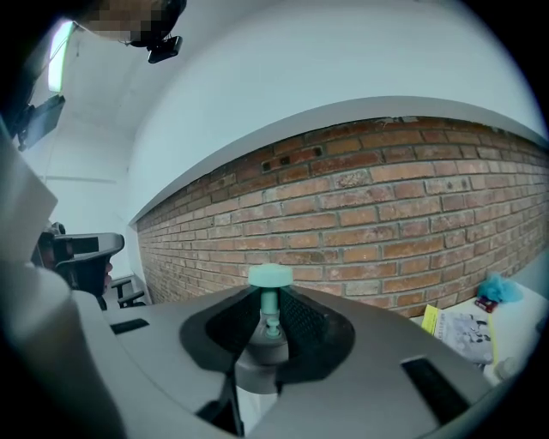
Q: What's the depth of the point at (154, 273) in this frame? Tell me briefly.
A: Estimated at 1126mm.
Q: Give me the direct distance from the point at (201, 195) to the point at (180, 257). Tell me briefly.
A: 486mm or so.
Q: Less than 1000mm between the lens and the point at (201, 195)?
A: Yes.
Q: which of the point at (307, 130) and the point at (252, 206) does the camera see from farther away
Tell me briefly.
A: Probably the point at (252, 206).
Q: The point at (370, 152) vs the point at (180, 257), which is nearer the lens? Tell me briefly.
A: The point at (370, 152), I think.
